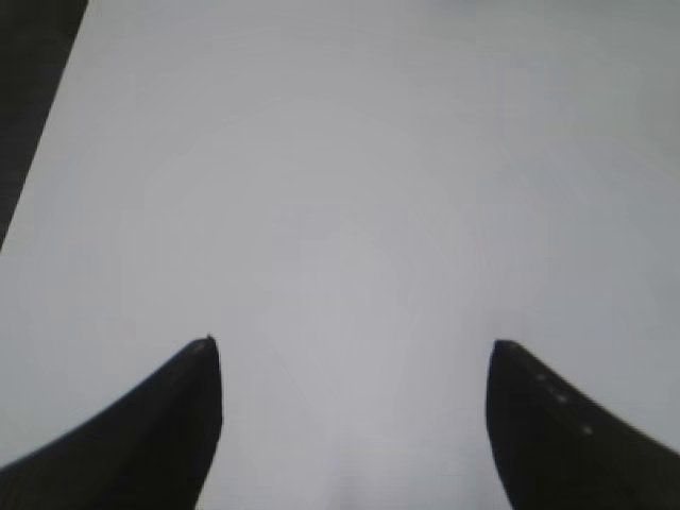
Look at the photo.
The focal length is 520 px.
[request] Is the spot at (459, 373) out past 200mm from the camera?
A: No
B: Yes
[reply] B: Yes
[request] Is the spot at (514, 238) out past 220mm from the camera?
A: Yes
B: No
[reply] A: Yes
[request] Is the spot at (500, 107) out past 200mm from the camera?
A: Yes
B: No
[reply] A: Yes
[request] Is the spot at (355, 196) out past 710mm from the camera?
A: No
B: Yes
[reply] A: No
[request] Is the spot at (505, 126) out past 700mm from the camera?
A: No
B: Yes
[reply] A: No
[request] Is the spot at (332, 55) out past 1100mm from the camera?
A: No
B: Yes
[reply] A: No
